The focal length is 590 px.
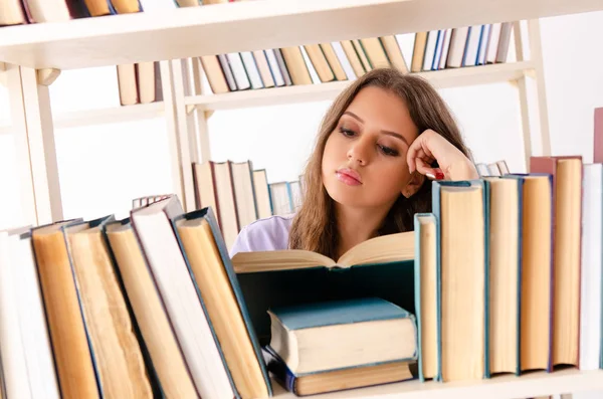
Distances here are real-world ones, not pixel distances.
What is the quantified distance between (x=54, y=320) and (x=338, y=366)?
0.29 meters

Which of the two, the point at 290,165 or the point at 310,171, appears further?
the point at 290,165

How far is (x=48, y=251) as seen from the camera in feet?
1.94

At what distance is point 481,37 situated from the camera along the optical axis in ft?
6.46

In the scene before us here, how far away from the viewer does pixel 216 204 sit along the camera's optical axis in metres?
2.07

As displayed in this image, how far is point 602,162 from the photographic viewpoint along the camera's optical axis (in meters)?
0.66

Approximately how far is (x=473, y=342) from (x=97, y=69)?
103 inches

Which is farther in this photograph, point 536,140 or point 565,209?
point 536,140

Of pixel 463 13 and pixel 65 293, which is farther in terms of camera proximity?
pixel 463 13

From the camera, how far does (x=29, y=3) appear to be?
71 centimetres

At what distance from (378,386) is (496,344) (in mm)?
131

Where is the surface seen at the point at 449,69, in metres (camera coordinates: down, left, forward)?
(-0.43, -0.49, 1.97)

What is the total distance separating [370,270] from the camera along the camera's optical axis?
72 cm

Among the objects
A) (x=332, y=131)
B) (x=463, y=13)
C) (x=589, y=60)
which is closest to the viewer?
(x=463, y=13)

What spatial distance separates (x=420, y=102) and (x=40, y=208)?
876 millimetres

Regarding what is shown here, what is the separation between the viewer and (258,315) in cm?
75

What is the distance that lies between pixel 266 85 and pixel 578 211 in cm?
154

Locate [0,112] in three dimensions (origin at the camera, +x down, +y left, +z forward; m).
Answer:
(-0.39, 1.35, 2.66)

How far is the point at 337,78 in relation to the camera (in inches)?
79.6

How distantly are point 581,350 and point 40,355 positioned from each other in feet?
1.81

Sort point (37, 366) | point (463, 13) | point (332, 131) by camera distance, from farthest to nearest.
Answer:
point (332, 131)
point (463, 13)
point (37, 366)

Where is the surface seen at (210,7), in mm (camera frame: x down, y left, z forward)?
(-220, 104, 680)

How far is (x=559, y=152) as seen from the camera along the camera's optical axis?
8.89 ft
